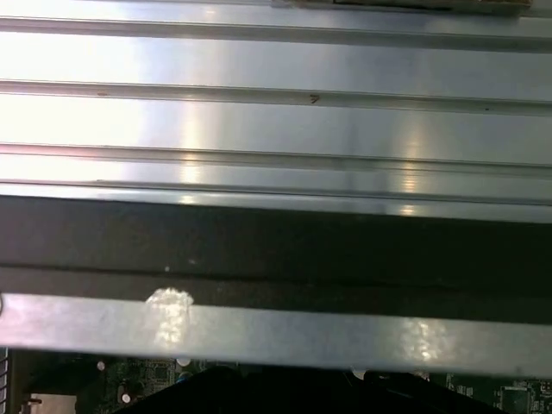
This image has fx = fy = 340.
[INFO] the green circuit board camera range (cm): 19
